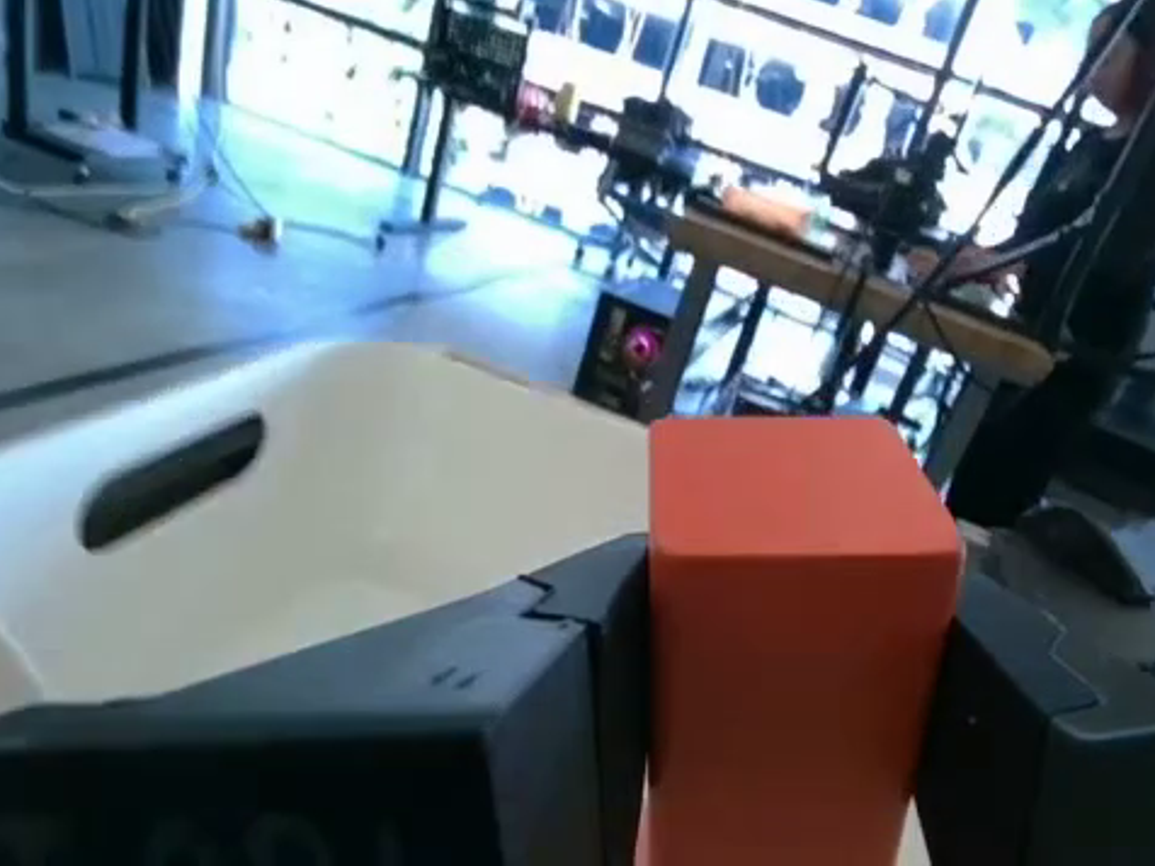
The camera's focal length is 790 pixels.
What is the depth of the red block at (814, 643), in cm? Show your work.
Actual span ≈ 3.0 cm
Endpoints: (651, 637), (942, 648)
Apparent span = sqrt((942 - 651)^2 + (648 - 637)^2) = 291 px
Depth = focal length * actual span / apparent span = 790 * 3.0 / 291 = 8.1 cm
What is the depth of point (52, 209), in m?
2.864
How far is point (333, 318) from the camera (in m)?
2.772
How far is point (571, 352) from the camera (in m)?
3.175
